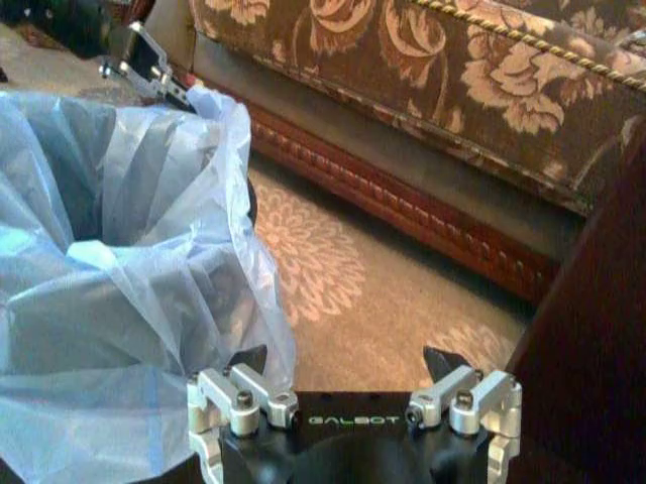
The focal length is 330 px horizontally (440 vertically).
[request] Which is nearest the camera out of pixel (449, 31) and pixel (275, 229)?
[reply] pixel (449, 31)
[request] Are the camera and pixel (382, 179) separated by more than 0.6 m? Yes or no?
[reply] yes
[request] Give the depth of pixel (433, 214) relative to the camera. (in m)
[reply] 0.772 m
[request] Any idea how far pixel (546, 115) is from pixel (460, 78) (m)?
[reply] 0.157 m
[request] I'm wondering how far pixel (609, 99) is from pixel (382, 179). (in m)
[reply] 0.427 m
[request] Is it more than 0.8 m from the camera to pixel (609, 99)? Yes or no?
[reply] no
